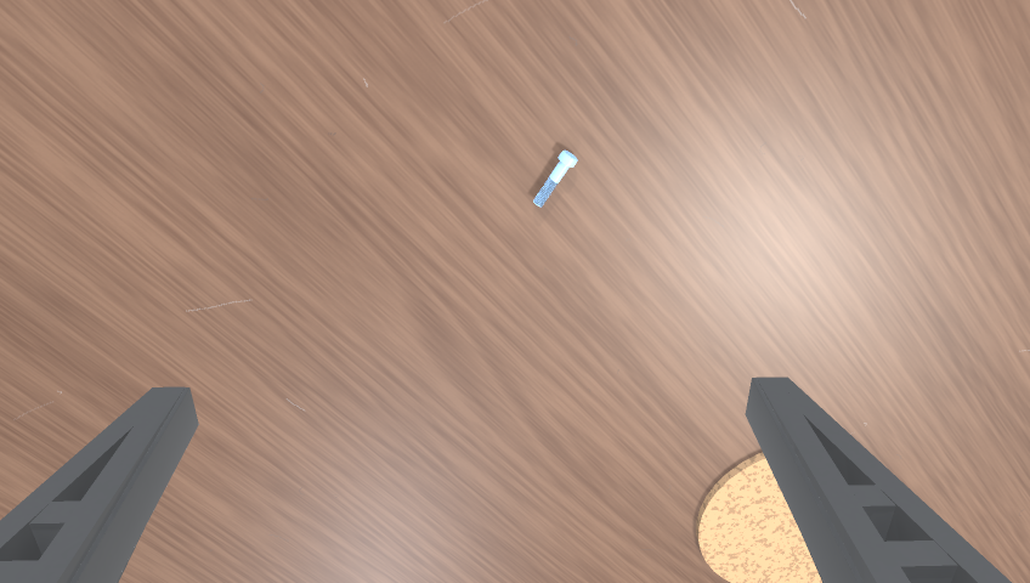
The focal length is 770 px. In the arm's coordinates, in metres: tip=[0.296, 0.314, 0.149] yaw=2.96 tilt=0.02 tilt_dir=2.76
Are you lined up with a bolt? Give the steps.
Bolt: pixel (555, 176)
Going straight down, the gripper lands at: (474, 102)
Error right in the image: about 0.027 m
Error up in the image: about -0.025 m
Image right, in the arm's axes = (cos(yaw), sin(yaw)) = (cos(2.96), sin(2.96)) = (-0.984, 0.181)
Image up, in the arm's axes = (-sin(yaw), cos(yaw)) = (-0.181, -0.984)
Move = error right * image right + error up * image up = 0.027 * (-0.984, 0.181) + (-0.025) * (-0.181, -0.984) = (-0.022, 0.029) m
New position = tip + move = (0.296, 0.314) + (-0.022, 0.029) = (0.274, 0.343) m
Length of the move = sqrt((-0.022)^2 + 0.029^2) = 0.036 m
Lined up (within 0.02 m)? 0.036 >= 0.02, so no
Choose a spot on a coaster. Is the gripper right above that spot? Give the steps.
Coaster: pixel (752, 530)
Going straight down, the gripper lands at: (474, 102)
Error right in the image: about 0.120 m
Error up in the image: about -0.195 m
Image right, in the arm's axes = (cos(yaw), sin(yaw)) = (cos(2.96), sin(2.96)) = (-0.984, 0.181)
Image up, in the arm's axes = (-sin(yaw), cos(yaw)) = (-0.181, -0.984)
Move = error right * image right + error up * image up = 0.120 * (-0.984, 0.181) + (-0.195) * (-0.181, -0.984) = (-0.083, 0.214) m
New position = tip + move = (0.296, 0.314) + (-0.083, 0.214) = (0.213, 0.528) m
Length of the move = sqrt((-0.083)^2 + 0.214^2) = 0.230 m
Lined up (within 0.02 m)? 0.230 >= 0.02, so no
